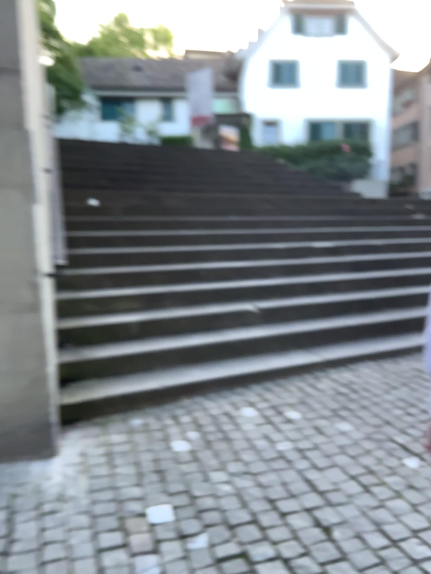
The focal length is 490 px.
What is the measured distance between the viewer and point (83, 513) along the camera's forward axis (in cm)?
205

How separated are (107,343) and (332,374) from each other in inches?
66.1

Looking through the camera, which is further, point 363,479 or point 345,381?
point 345,381

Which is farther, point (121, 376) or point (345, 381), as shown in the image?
point (345, 381)

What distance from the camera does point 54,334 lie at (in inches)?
99.6

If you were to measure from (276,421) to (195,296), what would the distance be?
1.67 meters

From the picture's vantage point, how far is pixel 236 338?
390 cm

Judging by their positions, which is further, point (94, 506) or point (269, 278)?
point (269, 278)

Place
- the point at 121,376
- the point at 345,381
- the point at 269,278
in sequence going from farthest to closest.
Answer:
the point at 269,278
the point at 345,381
the point at 121,376

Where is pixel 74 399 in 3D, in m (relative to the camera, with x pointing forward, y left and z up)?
(2.97, 0.86, -0.73)

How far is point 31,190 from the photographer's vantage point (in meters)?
2.35

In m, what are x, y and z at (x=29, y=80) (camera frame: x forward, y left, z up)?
(2.32, 0.89, 0.96)

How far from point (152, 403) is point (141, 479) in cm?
84

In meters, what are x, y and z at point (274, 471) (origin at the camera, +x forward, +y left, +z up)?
(2.37, -0.29, -0.93)

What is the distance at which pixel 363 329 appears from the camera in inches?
172

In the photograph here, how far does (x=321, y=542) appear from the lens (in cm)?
188

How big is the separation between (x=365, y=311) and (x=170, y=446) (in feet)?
8.97

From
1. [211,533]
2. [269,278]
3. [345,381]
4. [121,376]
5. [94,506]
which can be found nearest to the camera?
[211,533]

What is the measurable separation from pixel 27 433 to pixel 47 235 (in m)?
1.01

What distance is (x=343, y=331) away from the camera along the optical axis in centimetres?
429

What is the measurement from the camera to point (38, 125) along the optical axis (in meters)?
2.38

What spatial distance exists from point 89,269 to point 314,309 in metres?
2.08

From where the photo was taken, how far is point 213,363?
3529 millimetres
